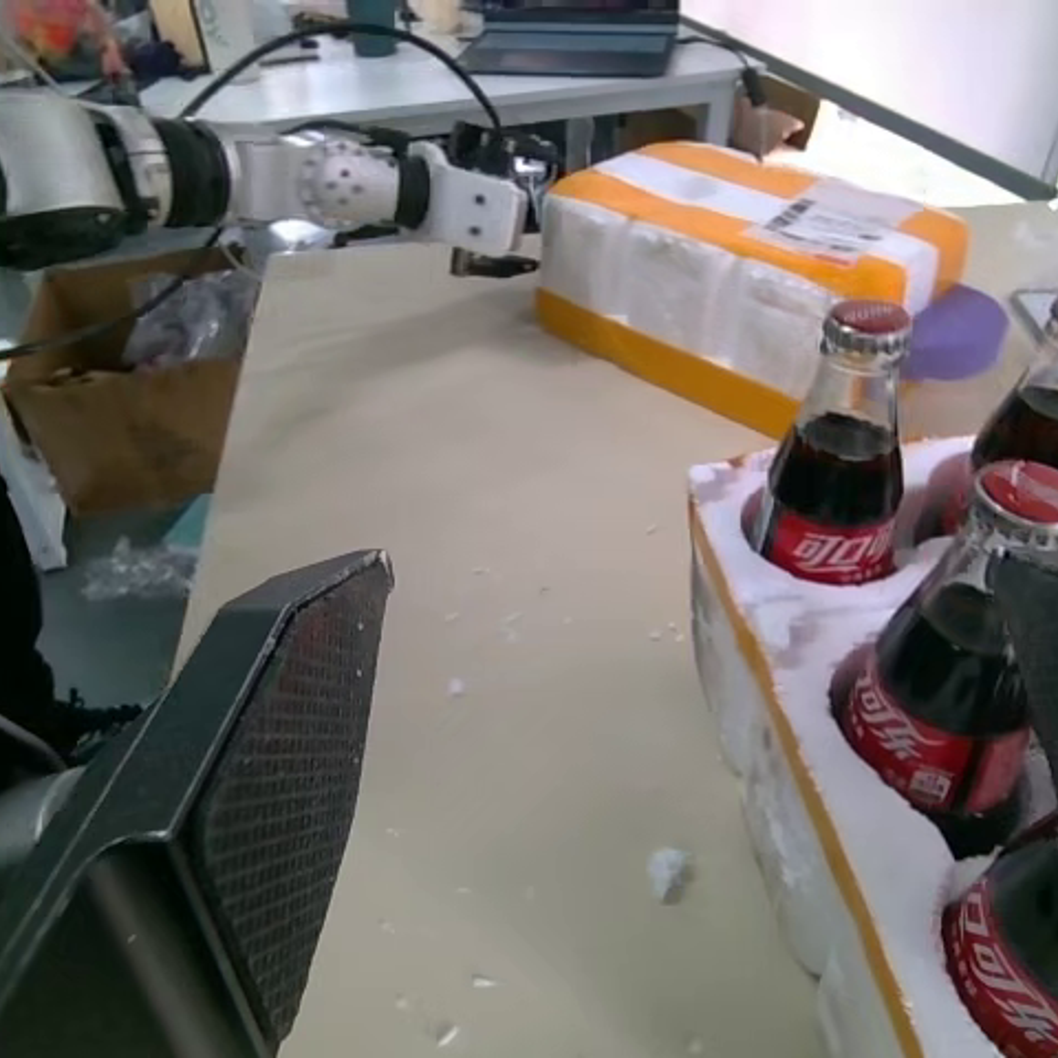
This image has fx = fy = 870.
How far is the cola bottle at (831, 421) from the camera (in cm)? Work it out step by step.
Real size ≈ 9.6 cm
Opposite edges: (813, 581), (846, 303)
Size in the image = √((846 − 813)² + (581 − 303)²) = 280 px
Distance from the camera = focal length × real size / size in the image = 870 × 9.6 / 280 = 29.8 cm
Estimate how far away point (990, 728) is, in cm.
23.2
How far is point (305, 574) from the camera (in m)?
0.09
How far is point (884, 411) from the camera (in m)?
0.28
